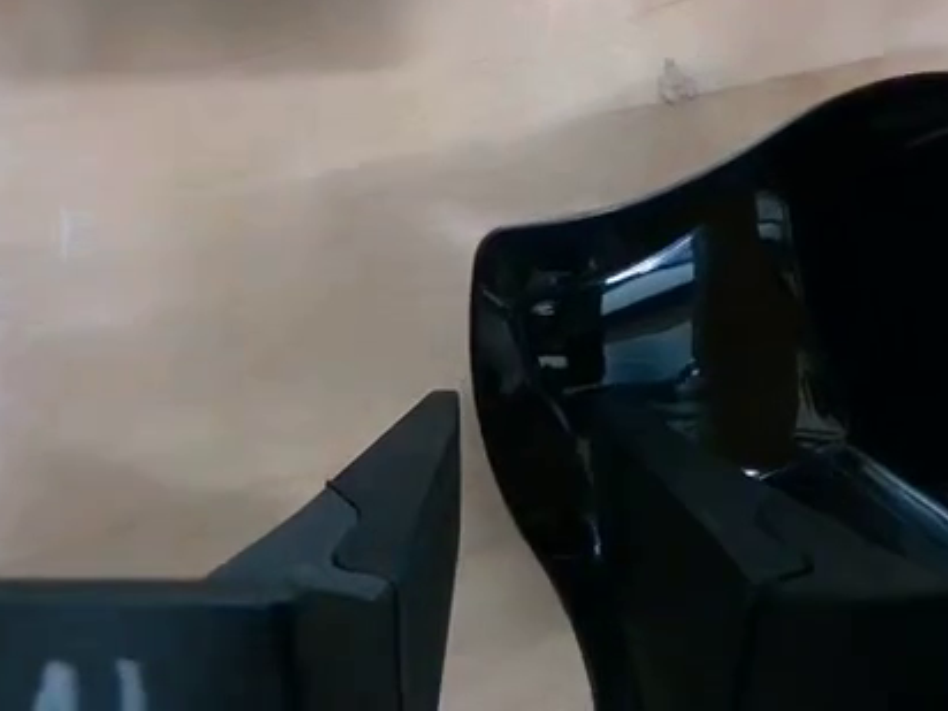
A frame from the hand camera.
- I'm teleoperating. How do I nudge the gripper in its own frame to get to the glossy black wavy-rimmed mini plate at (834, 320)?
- Right by 0.057 metres / up by 0.006 metres / forward by 0.031 metres.
